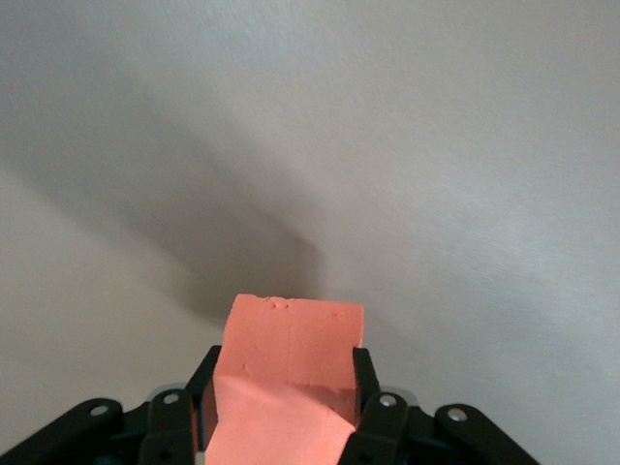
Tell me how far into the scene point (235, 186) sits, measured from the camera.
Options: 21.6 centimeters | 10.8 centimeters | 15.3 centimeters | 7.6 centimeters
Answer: 21.6 centimeters
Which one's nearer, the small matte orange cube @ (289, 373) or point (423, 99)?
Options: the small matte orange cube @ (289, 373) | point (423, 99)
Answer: the small matte orange cube @ (289, 373)
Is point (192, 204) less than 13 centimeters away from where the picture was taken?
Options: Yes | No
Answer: No
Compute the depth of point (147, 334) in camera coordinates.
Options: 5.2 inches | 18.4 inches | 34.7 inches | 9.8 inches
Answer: 9.8 inches
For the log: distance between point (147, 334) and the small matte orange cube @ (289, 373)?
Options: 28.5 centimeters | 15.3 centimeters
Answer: 15.3 centimeters
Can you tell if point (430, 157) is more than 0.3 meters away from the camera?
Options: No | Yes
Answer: No
